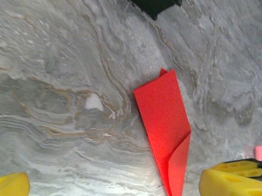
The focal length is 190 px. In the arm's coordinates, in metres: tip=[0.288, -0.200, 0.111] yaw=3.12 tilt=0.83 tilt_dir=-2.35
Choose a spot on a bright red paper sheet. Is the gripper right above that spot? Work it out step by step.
Bright red paper sheet: pixel (166, 133)
Going straight down, the gripper lands at: (48, 160)
Offset right in the image ≈ 0.161 m
Offset up in the image ≈ 0.022 m
Image right, in the arm's axes = (cos(yaw), sin(yaw)) = (cos(3.12), sin(3.12)) = (-1.000, 0.022)
Image up, in the arm's axes = (-sin(yaw), cos(yaw)) = (-0.022, -1.000)
Move = offset right × image right + offset up × image up = 0.161 × (-1.000, 0.022) + 0.022 × (-0.022, -1.000) = (-0.161, -0.018) m
New position = tip + move = (0.288, -0.200) + (-0.161, -0.018) = (0.127, -0.218) m
Length of the move = √((-0.161)² + (-0.018)²) = 0.162 m
Lined up (within 0.02 m)? 0.162 ≥ 0.02, so no
